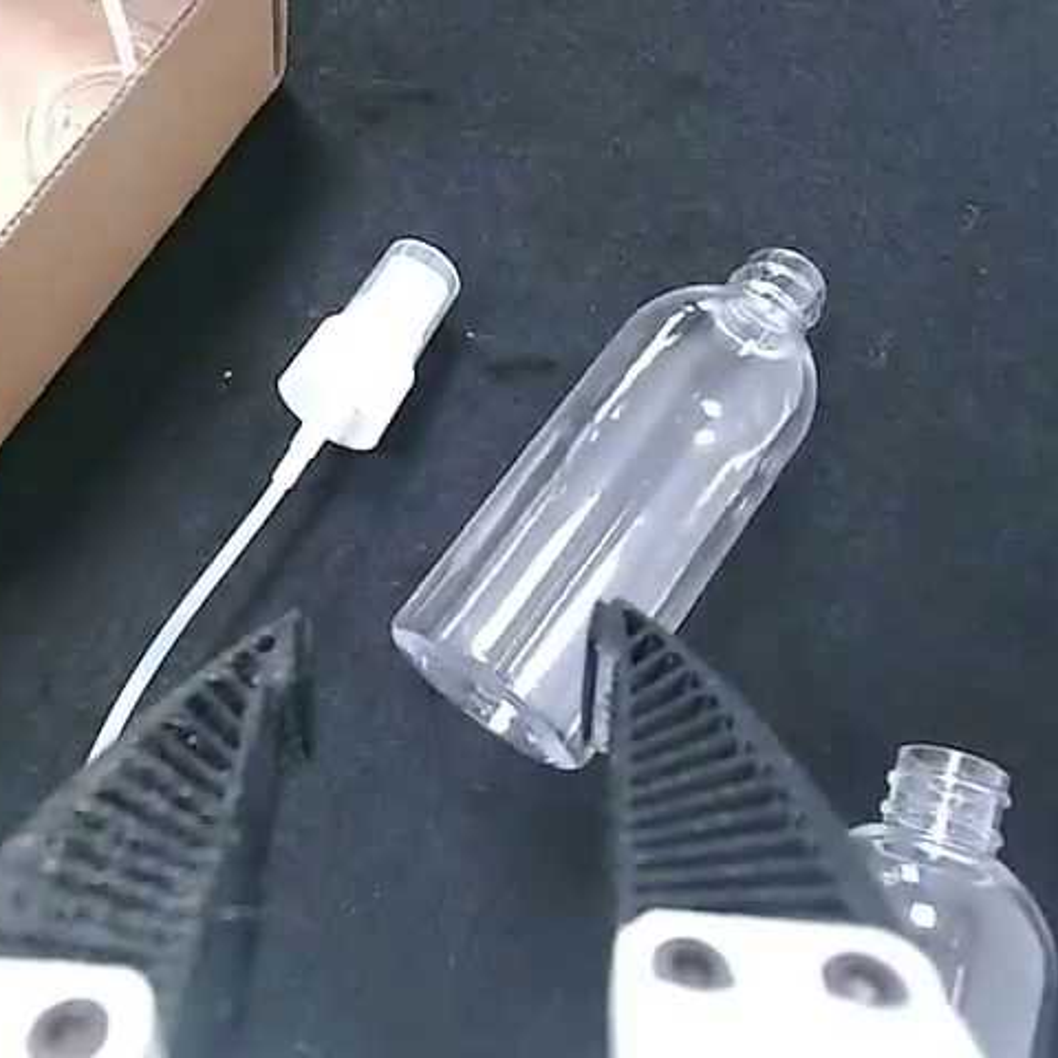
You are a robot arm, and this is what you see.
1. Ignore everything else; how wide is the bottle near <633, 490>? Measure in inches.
1.8 inches
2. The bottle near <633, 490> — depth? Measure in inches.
7.2 inches
